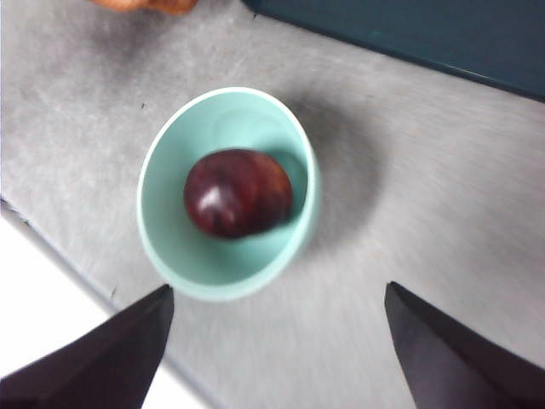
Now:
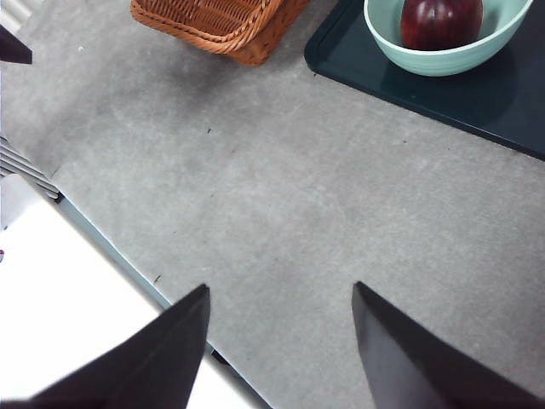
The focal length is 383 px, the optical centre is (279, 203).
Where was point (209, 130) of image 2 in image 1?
[142, 106]
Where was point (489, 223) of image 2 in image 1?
[482, 198]
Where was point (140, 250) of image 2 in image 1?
[91, 259]
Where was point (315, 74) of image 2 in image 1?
[255, 15]
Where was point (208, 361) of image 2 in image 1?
[178, 380]
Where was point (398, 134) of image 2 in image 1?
[362, 87]
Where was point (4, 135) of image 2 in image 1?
out of view
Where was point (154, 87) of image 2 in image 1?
[76, 57]
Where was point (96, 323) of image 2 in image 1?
[63, 343]
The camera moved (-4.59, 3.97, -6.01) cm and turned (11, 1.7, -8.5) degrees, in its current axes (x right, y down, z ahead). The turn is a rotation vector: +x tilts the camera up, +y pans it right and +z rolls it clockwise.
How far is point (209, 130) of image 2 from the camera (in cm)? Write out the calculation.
Match in image 1: (142, 106)
Lens distortion: small
With the camera's turn undone = (142, 106) rotated by (-11, -1.7, 8.5) degrees = (144, 161)
Disparity in x = 144 - 209 = -65 px
Pixels from centre = 144 - 279 = -135 px
Depth = (focal length * move right - pixels from centre * move ahead) / disparity = (383 * (-4.59) - (-135) * (-6.01)) / (-65) = (-1757.97 - 811.35) / (-65) = -2569.32 / (-65) = 39.5 cm
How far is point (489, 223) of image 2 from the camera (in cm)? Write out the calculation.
Match in image 1: (482, 198)
Lens distortion: small
With the camera's turn undone = (482, 198) rotated by (-11, -1.7, 8.5) degrees = (465, 301)
Disparity in y = 301 - 223 = 78 px
Pixels from centre = 301 - 203 = 98 px
Depth = (focal length * move down - pixels from centre * move ahead) / disparity = (383 * 3.97 - 98 * (-6.01)) / 78 = (1520.51 - (-588.98)) / 78 = 2109.49 / 78 = 27.0 cm
